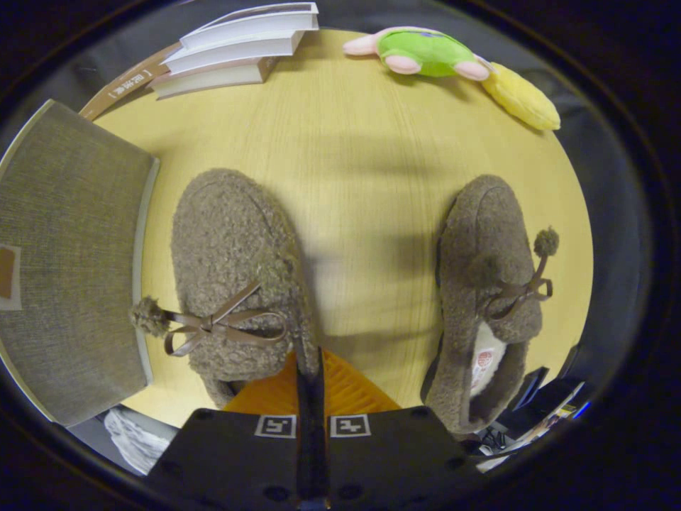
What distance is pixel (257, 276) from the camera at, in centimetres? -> around 11.4 cm
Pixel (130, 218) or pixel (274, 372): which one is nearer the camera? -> pixel (274, 372)
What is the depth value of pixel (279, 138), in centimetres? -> around 18.3 cm
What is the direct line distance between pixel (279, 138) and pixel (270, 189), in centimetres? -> around 6.2 cm
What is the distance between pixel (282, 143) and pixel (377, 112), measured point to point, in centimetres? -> around 10.8 cm
